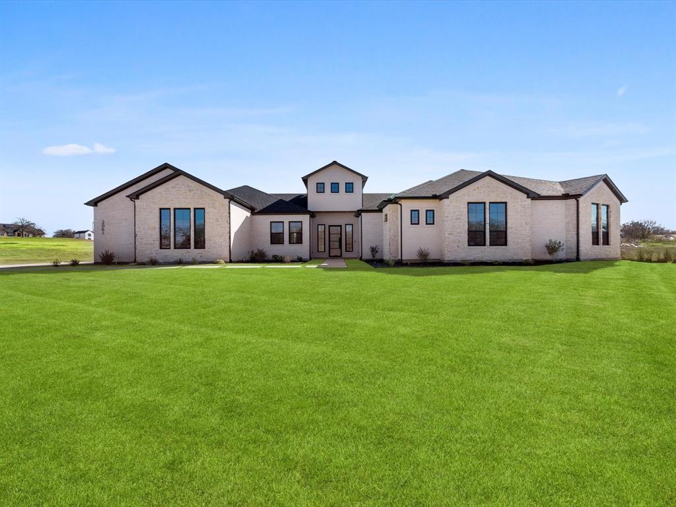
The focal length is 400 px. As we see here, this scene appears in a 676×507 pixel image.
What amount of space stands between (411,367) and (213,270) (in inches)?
585

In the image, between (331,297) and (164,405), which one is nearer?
(164,405)

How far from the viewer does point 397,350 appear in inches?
239

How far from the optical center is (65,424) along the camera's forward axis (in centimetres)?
386

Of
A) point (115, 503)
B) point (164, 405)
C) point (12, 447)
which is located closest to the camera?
point (115, 503)

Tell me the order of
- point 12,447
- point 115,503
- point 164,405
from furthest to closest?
point 164,405 → point 12,447 → point 115,503

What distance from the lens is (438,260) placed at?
2411 centimetres

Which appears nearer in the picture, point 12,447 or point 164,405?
point 12,447

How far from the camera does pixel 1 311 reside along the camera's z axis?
9.14 meters

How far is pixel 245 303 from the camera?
9.91 metres

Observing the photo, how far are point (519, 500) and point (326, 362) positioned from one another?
3088 millimetres

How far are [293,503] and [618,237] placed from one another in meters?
30.4

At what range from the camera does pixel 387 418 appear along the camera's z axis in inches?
155

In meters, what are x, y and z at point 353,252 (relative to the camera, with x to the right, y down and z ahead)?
(1.24, -0.08, 32.09)

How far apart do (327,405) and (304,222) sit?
24809 millimetres

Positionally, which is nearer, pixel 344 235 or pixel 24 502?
pixel 24 502

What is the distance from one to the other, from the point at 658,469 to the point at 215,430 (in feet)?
12.1

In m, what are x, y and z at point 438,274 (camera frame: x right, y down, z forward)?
(4.25, 0.88, 17.02)

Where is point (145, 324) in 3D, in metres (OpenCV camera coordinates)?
(-3.73, 1.37, 7.80)

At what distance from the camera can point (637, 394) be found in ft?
14.7

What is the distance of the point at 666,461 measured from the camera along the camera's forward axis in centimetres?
323

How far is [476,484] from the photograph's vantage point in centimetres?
293

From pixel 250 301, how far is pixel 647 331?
325 inches
